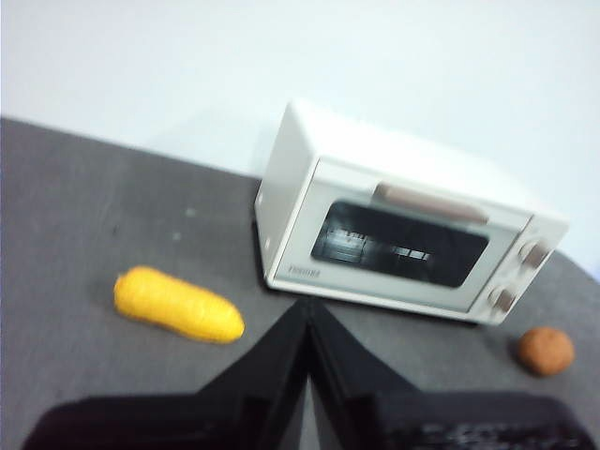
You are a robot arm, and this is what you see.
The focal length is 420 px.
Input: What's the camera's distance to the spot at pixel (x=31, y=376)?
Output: That's 0.349 m.
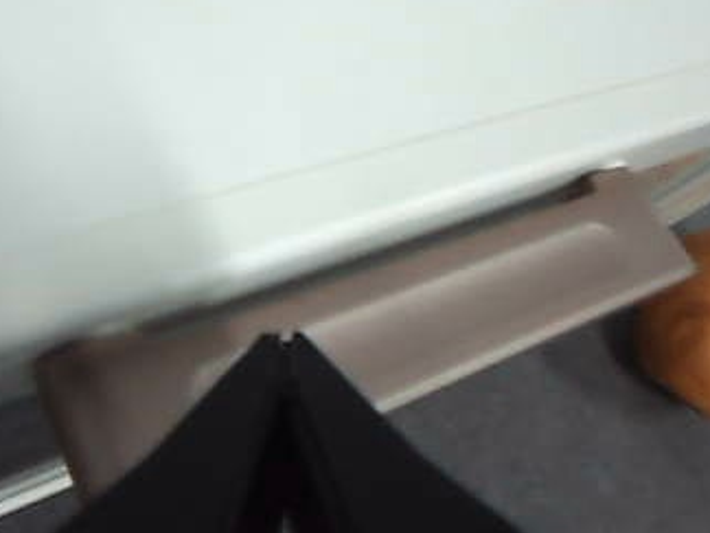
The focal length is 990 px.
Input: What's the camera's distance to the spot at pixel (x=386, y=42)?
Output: That's 0.181 m.
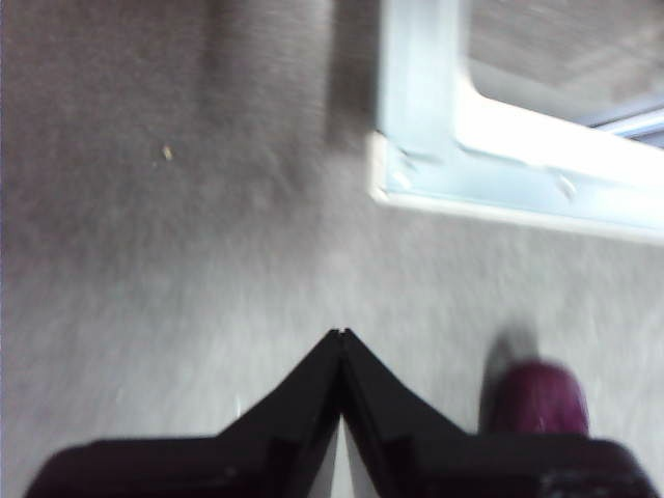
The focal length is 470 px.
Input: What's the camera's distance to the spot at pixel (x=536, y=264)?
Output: That's 0.255 m.
